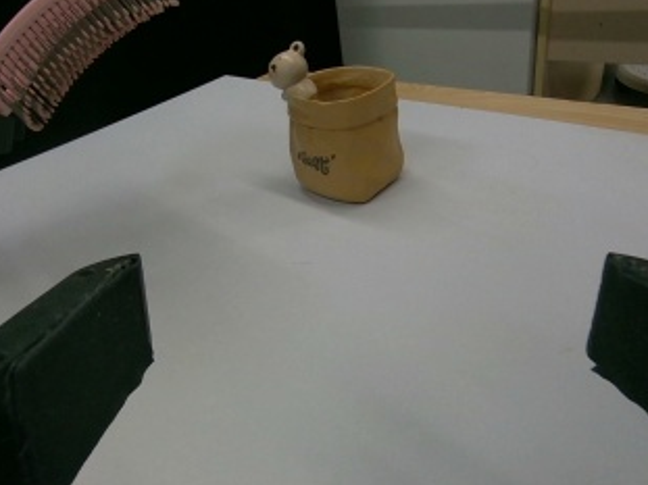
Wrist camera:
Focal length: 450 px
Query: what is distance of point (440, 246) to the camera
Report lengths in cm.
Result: 27.0 cm
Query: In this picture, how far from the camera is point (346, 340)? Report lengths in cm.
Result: 22.4 cm
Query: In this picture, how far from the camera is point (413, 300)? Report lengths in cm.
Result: 23.7 cm
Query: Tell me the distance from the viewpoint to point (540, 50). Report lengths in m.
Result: 1.285 m
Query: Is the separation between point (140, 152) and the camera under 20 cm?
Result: nope
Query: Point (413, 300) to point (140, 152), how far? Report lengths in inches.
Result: 14.8 in
